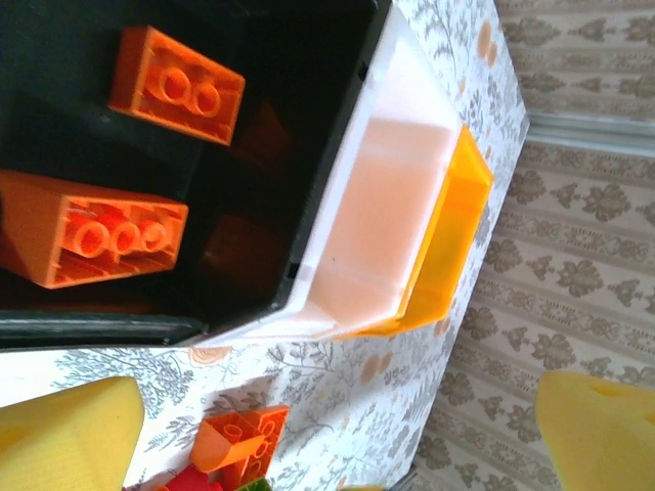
| depth at the surface at [379, 351] (mm) | 475 |
| d(the surface at [423, 192], the black bin at [276, 133]) (mm) | 124 |
| depth reading for the black bin at [276, 133] (mm) | 172 |
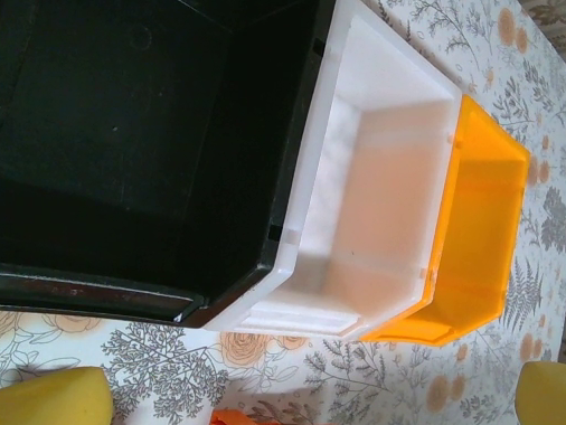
| depth at the black bin at [144, 123] (mm) | 233 |
| d(the white bin at [379, 201], the black bin at [144, 123]) (mm) | 163 |
| depth reading for the white bin at [379, 201] (mm) | 306 |
